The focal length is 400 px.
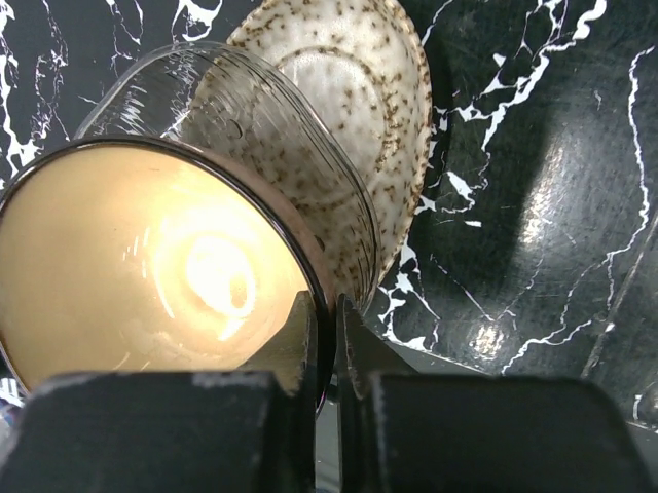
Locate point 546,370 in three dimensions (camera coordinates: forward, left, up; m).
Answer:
(0.168, -0.090, -0.050)

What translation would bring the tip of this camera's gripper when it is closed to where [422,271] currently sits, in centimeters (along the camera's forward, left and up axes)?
(2.8, -4.1, 1.0)

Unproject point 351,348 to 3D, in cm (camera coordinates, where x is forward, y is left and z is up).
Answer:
(9.3, -0.4, -2.3)

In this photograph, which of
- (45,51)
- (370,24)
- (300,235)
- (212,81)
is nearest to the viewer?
(300,235)

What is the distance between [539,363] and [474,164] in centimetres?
8.8

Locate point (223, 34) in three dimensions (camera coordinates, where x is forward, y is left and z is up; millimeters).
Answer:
(185, 51, 100)

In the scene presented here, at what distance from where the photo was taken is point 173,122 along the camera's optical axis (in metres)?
0.194

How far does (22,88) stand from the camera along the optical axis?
0.787 feet

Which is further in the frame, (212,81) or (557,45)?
(212,81)

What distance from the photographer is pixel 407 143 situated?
0.158 metres

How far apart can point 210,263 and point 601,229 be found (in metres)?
0.155

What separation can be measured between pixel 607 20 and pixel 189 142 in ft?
0.563

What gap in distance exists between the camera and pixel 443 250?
0.564 ft

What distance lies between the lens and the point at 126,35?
0.670 ft

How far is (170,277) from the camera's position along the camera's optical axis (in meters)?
0.175

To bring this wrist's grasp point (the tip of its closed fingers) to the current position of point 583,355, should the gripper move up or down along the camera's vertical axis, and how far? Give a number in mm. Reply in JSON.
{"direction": "down", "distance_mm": 23}

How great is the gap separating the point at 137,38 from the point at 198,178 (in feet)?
0.382

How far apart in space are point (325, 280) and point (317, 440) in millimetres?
131

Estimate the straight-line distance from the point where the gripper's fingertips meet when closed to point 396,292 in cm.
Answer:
4.6

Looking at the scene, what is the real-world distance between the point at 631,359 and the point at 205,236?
6.95 inches

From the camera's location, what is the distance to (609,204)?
146mm

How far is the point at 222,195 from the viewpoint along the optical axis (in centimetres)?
14.7

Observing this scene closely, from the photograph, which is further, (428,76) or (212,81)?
(212,81)

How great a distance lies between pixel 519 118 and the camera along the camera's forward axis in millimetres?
150

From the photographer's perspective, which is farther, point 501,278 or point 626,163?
point 501,278

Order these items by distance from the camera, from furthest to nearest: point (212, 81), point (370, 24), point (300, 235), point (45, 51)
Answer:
point (45, 51)
point (212, 81)
point (370, 24)
point (300, 235)

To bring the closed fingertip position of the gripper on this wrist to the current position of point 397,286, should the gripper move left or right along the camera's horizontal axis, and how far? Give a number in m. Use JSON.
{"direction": "right", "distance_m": 0.031}
